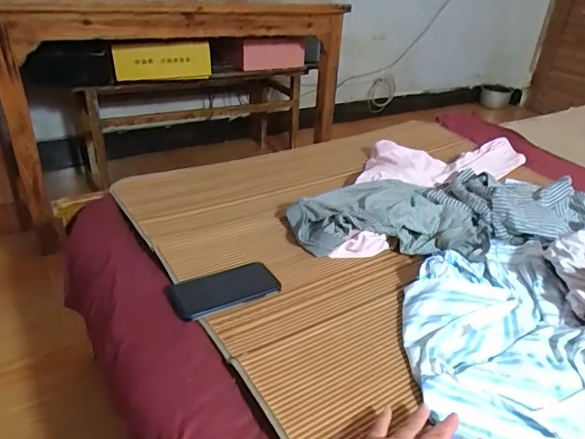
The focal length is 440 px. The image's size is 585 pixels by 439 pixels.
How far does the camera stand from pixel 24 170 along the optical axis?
56.86 inches

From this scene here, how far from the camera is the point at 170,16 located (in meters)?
1.283

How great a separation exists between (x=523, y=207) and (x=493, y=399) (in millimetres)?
460

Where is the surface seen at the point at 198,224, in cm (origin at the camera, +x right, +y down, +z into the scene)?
(-17.6, 1.0, 83.0)

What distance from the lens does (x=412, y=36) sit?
2.439 metres

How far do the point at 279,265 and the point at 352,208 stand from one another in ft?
0.553

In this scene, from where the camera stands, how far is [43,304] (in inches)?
58.47

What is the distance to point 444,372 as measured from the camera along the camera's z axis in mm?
551

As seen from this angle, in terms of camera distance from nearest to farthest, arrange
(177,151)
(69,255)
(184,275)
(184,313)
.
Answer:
(184,313), (184,275), (69,255), (177,151)

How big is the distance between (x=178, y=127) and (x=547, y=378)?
6.760ft

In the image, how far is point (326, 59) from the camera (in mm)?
1582

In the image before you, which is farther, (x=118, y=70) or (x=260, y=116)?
(x=260, y=116)

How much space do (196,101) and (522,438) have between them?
2017mm

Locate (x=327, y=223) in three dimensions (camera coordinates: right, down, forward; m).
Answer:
(0.066, 0.007, 0.818)

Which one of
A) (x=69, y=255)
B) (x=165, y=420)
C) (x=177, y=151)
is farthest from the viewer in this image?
(x=177, y=151)

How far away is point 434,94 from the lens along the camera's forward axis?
8.775 feet

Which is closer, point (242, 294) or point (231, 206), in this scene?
point (242, 294)

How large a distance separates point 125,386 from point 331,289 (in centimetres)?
32.3

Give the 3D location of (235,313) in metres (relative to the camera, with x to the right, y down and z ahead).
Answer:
(-0.083, 0.138, 0.647)

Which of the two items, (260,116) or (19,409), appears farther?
(260,116)

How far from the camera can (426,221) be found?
32.49 inches

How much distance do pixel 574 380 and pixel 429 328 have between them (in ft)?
0.603

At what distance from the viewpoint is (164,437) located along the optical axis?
509 millimetres
